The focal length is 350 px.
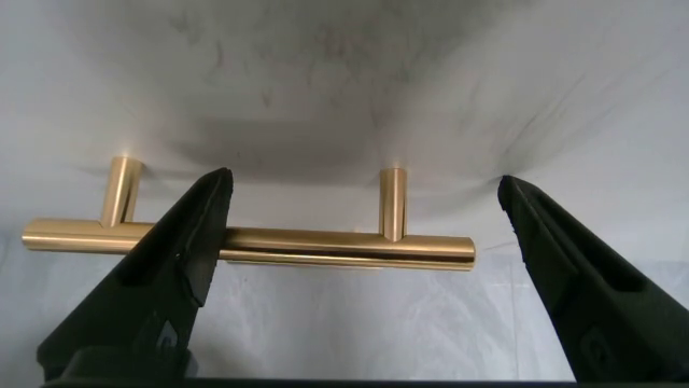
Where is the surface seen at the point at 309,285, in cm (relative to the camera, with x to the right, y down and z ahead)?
(-5.1, 14.1, 54.1)

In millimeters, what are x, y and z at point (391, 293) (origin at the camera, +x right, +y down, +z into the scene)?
(73, 152, 533)

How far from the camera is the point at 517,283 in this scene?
533mm

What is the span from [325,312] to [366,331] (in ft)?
0.219

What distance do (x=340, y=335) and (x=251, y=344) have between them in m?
0.134

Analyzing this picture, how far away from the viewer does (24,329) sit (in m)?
0.471

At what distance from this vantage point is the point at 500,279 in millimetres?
534

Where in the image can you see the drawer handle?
[322,247]

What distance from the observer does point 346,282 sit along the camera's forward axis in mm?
541

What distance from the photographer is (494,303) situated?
20.66 inches

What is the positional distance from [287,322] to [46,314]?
0.320m

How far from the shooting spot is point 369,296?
1.750ft

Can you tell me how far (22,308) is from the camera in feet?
1.555

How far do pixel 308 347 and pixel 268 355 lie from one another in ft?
0.198

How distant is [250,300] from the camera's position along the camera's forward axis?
539 millimetres
